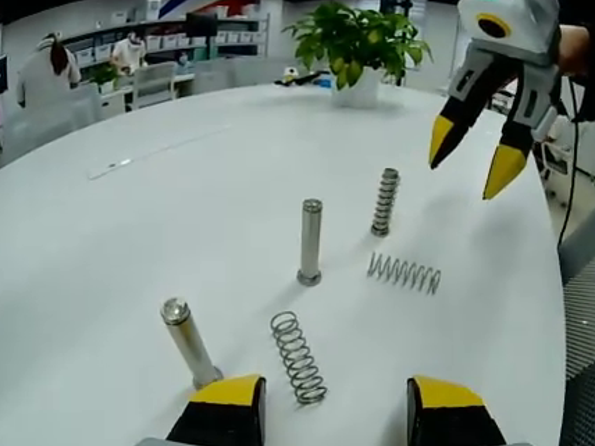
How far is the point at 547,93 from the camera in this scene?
0.149 meters

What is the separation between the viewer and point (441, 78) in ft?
13.792

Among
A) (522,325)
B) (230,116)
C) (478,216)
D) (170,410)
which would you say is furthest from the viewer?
(230,116)

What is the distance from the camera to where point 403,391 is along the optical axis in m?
0.126

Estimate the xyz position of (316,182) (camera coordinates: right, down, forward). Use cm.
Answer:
(2.1, -4.6, 33.6)

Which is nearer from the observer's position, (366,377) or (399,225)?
(366,377)

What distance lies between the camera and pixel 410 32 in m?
0.630

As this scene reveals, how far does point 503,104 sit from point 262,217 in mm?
3054

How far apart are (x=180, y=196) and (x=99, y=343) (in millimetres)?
192

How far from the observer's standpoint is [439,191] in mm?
329

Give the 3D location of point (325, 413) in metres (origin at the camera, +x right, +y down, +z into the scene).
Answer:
(0.011, 0.090, 0.118)

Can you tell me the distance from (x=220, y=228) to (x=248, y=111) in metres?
0.539

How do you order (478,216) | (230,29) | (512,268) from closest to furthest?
(512,268) → (478,216) → (230,29)

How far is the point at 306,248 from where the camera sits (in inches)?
7.19

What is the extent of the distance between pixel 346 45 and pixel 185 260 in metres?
0.689

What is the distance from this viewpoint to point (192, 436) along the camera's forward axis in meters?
0.064

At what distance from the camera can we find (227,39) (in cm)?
490.1

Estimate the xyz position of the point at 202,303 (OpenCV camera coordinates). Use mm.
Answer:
(-63, 51, 179)

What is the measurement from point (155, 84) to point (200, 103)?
216.3 cm

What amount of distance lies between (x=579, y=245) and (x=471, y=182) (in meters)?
0.185

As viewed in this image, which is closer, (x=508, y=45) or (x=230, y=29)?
(x=508, y=45)

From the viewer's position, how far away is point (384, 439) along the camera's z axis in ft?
0.341
